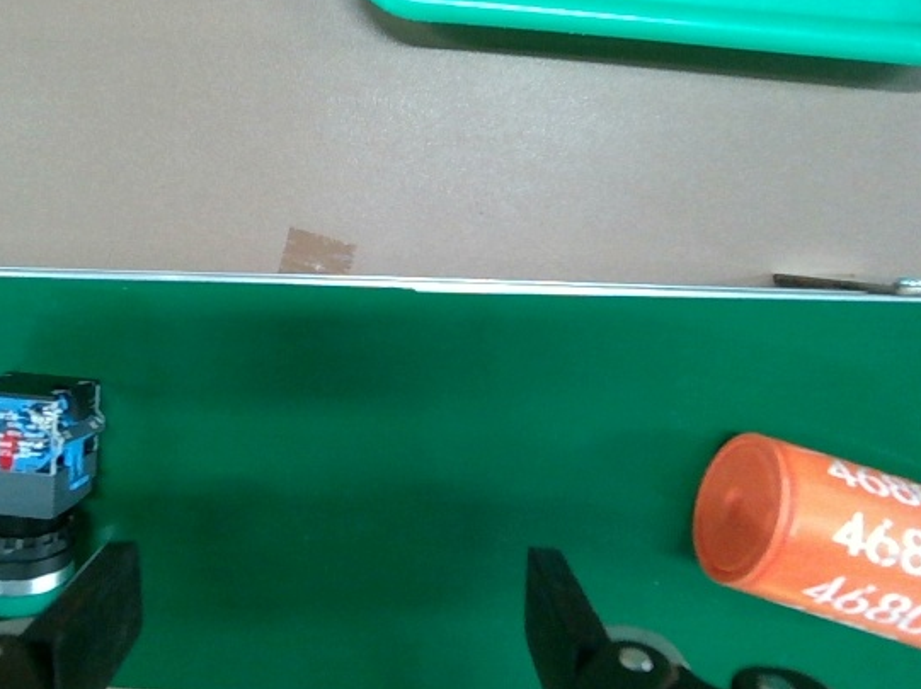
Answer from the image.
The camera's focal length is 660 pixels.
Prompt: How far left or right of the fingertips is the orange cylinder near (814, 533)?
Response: Probably 5.0 inches to the right.

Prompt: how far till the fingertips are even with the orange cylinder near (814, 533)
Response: 0.4 inches along the approach axis.

